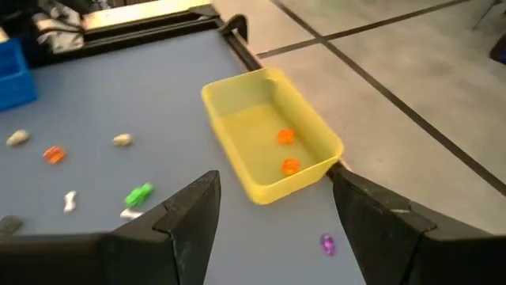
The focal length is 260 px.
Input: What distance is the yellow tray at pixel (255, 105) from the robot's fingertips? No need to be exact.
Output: About 13in.
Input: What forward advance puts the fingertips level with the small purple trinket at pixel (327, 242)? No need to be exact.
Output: Roughly 6in.
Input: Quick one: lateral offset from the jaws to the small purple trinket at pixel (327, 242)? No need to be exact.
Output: About 3in right, I think.
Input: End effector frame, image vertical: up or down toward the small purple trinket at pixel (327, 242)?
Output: Shift down.
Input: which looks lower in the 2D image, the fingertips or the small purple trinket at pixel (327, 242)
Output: In the 2D image, the small purple trinket at pixel (327, 242) appears lower than the fingertips.
